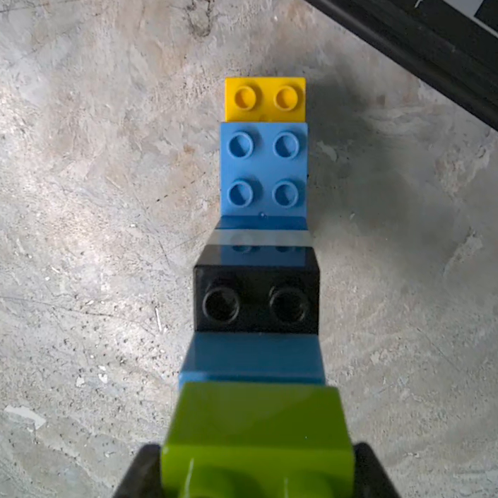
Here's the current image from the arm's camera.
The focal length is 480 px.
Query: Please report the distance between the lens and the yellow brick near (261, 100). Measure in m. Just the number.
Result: 0.171
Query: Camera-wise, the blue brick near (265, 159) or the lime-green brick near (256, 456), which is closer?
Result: lime-green brick
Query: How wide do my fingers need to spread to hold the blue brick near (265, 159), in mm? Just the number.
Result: 29
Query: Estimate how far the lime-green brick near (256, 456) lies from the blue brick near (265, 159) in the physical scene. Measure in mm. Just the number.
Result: 96
